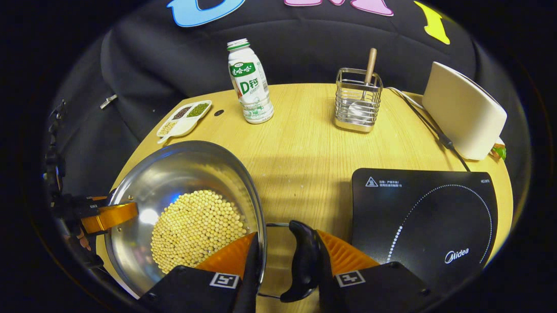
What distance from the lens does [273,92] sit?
0.455m

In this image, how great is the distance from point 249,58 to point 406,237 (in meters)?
0.358

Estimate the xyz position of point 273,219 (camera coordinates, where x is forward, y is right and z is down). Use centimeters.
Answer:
(19.9, -0.7, 9.3)

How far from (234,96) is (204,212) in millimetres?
421

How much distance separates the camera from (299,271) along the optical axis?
0.084 meters

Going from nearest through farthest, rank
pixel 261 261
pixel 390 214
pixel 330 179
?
pixel 261 261, pixel 390 214, pixel 330 179

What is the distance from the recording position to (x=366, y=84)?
0.842 ft

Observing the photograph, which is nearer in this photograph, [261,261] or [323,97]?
[261,261]

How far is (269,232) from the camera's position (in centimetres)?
18.6

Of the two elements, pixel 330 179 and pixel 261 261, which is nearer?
pixel 261 261

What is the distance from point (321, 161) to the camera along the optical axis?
0.822 feet

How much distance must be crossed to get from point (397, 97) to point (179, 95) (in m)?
0.821

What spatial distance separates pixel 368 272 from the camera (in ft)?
0.176

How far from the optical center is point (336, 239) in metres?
0.108

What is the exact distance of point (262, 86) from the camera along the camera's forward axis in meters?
0.291

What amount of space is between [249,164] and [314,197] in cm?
12.5

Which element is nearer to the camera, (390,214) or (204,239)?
(390,214)

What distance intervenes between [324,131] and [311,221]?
0.188 metres

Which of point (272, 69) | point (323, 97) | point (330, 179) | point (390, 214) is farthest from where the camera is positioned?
point (272, 69)

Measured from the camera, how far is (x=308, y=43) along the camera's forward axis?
42.0 cm

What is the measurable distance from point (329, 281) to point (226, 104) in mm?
501

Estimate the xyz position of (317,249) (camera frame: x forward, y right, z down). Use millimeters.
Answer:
(99, 27, 76)

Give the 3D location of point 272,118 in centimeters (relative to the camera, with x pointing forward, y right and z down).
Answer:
(35.5, -1.3, -9.7)
